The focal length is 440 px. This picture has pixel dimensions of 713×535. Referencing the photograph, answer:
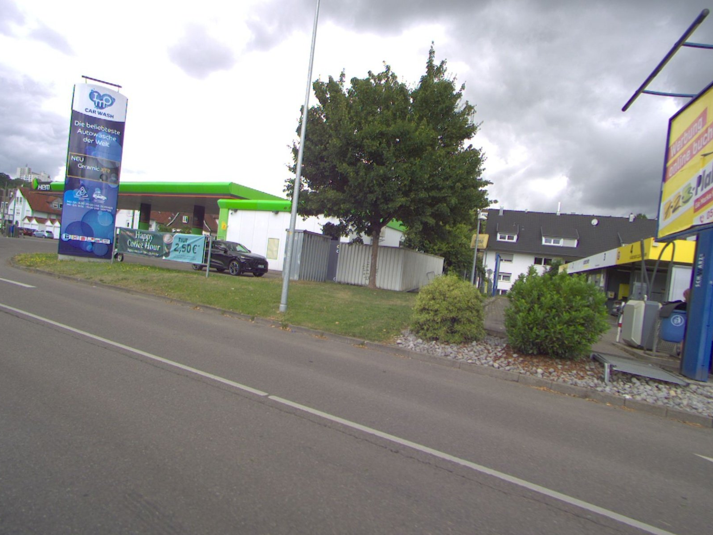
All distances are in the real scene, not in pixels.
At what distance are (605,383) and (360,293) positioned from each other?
8.45 meters

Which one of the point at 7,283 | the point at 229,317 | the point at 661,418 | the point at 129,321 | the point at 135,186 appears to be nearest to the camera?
the point at 661,418

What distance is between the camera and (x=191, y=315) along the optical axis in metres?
10.3

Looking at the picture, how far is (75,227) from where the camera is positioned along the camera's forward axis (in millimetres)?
18640

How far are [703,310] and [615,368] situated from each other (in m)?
1.88

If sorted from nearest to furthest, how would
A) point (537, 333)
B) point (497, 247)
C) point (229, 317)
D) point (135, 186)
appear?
1. point (537, 333)
2. point (229, 317)
3. point (135, 186)
4. point (497, 247)

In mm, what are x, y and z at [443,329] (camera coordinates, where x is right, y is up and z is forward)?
(1781, -1236, 9117)

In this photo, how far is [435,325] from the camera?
9.20m

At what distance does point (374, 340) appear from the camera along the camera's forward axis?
30.2 ft

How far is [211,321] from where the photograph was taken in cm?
988

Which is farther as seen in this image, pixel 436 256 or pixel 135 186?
pixel 135 186

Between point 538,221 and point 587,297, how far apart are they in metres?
61.9

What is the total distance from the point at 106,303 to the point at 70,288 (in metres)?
3.22

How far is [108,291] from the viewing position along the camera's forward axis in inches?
514

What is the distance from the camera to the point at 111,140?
19.2 meters

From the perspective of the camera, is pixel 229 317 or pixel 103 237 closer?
pixel 229 317

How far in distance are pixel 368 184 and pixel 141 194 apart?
2664cm

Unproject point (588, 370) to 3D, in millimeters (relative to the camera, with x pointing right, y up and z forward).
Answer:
(4062, -1738, 7816)

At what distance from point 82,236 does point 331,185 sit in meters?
11.5

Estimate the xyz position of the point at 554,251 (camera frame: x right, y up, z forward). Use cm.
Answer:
(2662, 205, 6039)

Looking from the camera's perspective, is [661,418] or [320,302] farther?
[320,302]

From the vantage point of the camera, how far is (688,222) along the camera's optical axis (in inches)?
343

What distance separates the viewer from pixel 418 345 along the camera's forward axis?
8.94 metres
